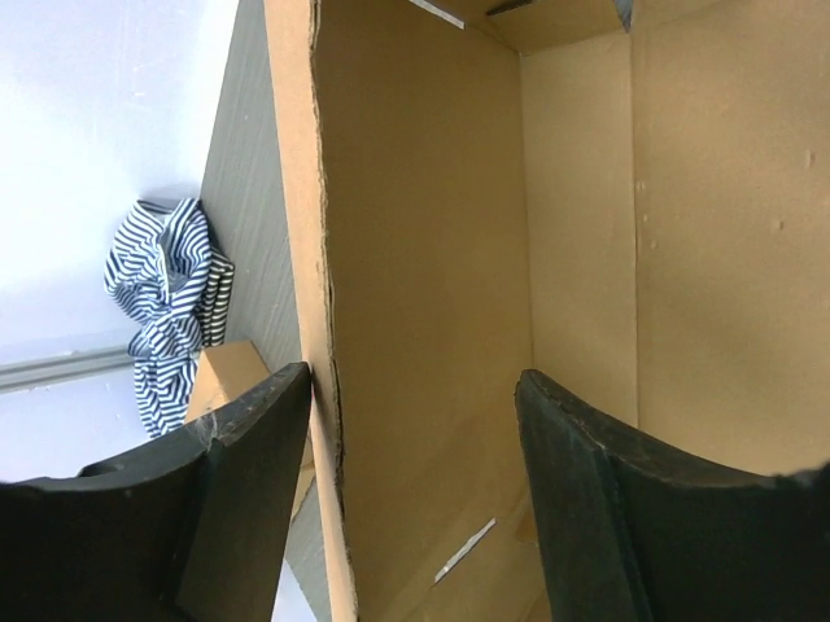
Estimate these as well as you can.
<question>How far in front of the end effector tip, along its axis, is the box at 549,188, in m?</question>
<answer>0.171 metres</answer>
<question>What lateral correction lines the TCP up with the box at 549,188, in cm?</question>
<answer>right: 8.2 centimetres</answer>
